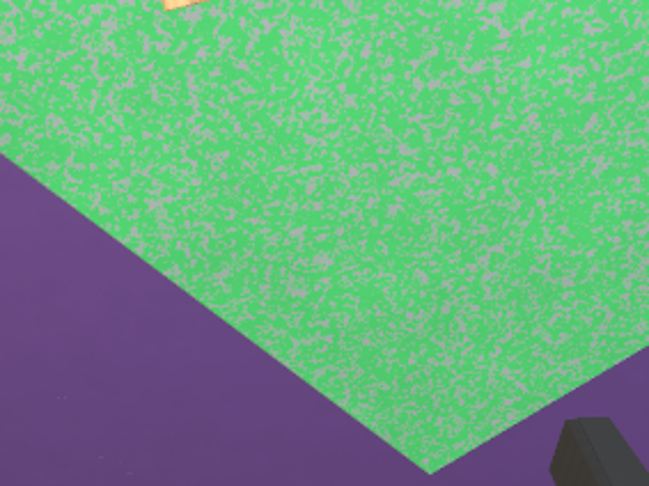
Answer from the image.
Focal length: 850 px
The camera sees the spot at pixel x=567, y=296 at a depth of 0.53 m.
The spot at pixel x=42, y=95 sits 0.39 m from the camera.
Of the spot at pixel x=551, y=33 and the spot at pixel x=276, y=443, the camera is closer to the spot at pixel x=551, y=33.
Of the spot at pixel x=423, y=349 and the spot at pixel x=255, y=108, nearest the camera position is the spot at pixel x=255, y=108.
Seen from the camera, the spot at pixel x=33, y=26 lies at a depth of 0.36 m.
